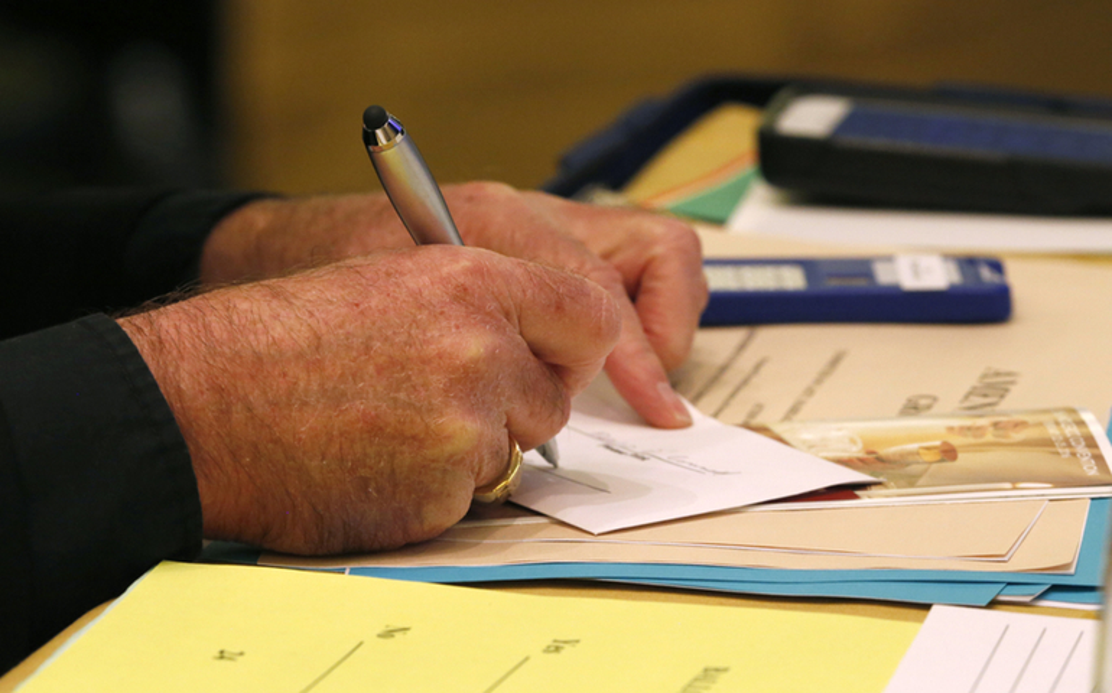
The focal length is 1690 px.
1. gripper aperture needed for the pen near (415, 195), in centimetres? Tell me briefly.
Looks like 1.3 cm.
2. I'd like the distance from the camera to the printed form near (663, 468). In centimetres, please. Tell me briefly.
It's 50.0 cm away.
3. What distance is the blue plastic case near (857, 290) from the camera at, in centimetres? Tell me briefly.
That's 62.7 cm.
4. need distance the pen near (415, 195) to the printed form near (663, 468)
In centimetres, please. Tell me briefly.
Best guess: 10.9 cm.
